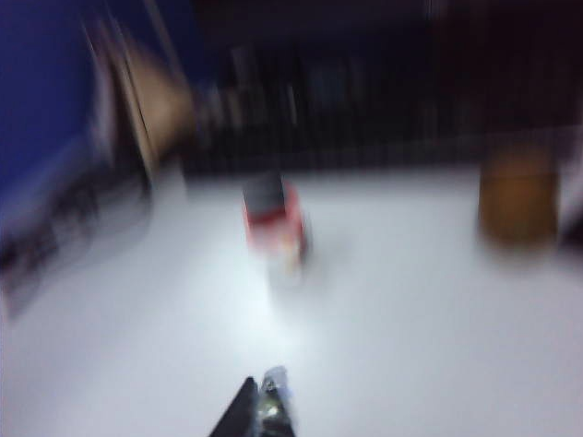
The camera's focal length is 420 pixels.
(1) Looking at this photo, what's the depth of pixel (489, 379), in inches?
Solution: ~10.0 in.
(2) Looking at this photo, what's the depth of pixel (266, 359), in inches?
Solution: ~12.2 in.
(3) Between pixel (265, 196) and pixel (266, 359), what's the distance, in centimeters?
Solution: ~12.7 cm.
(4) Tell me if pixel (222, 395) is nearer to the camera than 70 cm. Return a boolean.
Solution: True
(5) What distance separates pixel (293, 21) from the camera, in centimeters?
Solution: ~49.2 cm.
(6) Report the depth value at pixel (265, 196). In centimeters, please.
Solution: ~34.7 cm.
